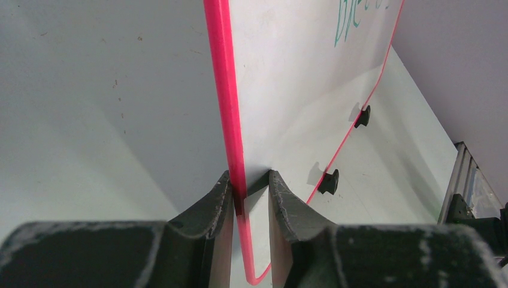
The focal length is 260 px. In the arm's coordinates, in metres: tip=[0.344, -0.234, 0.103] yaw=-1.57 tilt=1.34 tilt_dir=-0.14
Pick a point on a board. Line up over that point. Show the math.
Board: pixel (301, 50)
Spot straight below the gripper: (194, 206)
Error right in the image: about -0.002 m
Error up in the image: about 0.054 m
Image right, in the arm's axes = (cos(yaw), sin(yaw)) = (cos(-1.57), sin(-1.57)) = (0.001, -1.000)
Image up, in the arm's axes = (-sin(yaw), cos(yaw)) = (1.000, 0.001)
Move = error right * image right + error up * image up = -0.002 * (0.001, -1.000) + 0.054 * (1.000, 0.001) = (0.054, 0.002) m
Target = tip + move = (0.344, -0.234) + (0.054, 0.002) = (0.398, -0.232) m
Distance to move = sqrt(0.054^2 + 0.002^2) = 0.054 m
Lined up already (within 0.02 m)? 0.054 >= 0.02, so no
